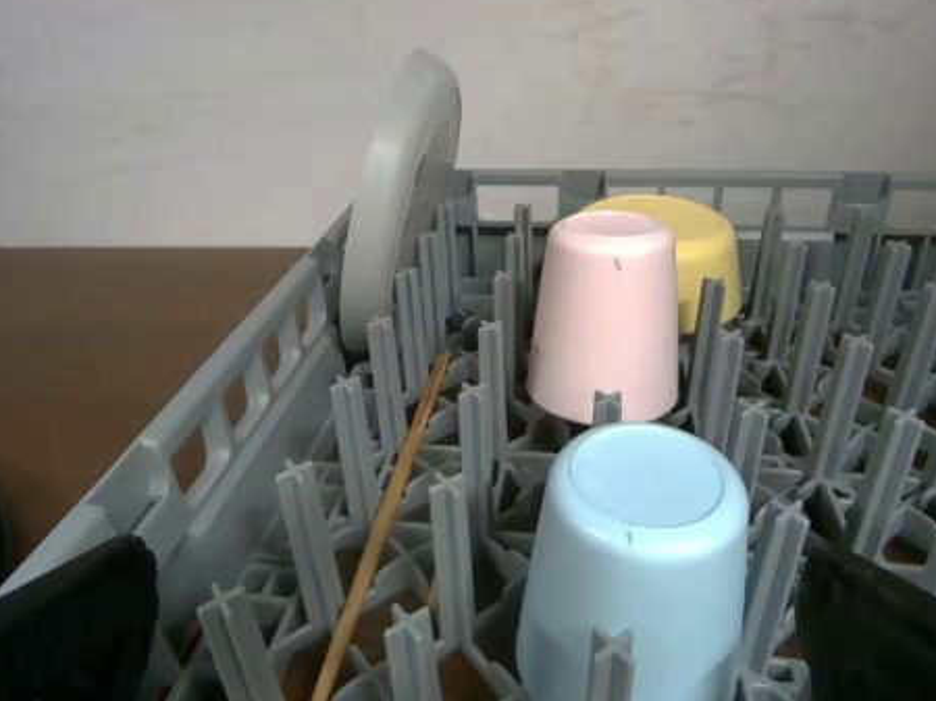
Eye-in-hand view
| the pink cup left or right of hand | Right |
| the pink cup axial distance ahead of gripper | 19.9 centimetres |
